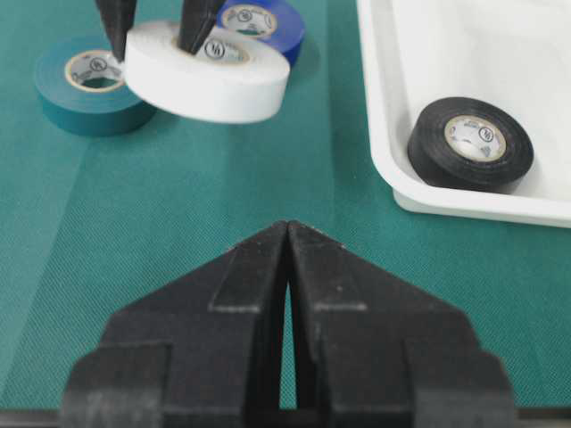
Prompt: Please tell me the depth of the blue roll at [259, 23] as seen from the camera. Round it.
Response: Looks like 0.40 m.

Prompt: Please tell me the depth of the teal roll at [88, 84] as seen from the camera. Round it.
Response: Looks like 0.35 m.

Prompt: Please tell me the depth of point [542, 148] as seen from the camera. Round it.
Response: Looks like 0.38 m.

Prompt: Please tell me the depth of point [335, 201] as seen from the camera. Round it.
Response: Looks like 0.33 m.

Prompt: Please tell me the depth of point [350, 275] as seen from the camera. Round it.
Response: Looks like 0.10 m.

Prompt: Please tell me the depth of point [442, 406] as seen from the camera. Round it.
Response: Looks like 0.07 m.

